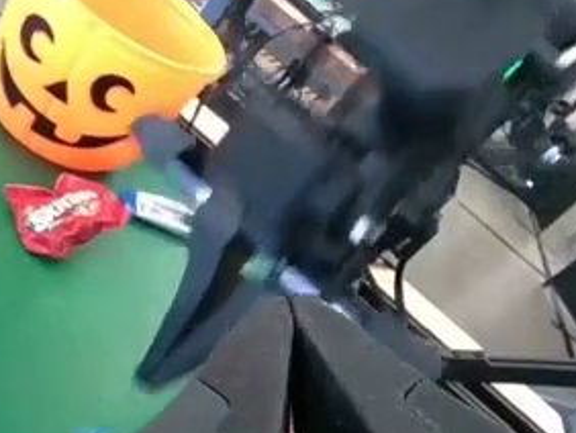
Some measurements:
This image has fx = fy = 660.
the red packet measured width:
0.070 meters
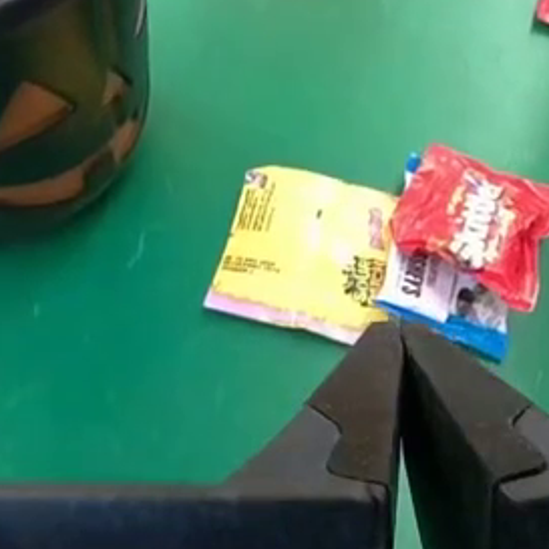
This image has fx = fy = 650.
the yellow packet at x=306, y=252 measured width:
0.070 meters
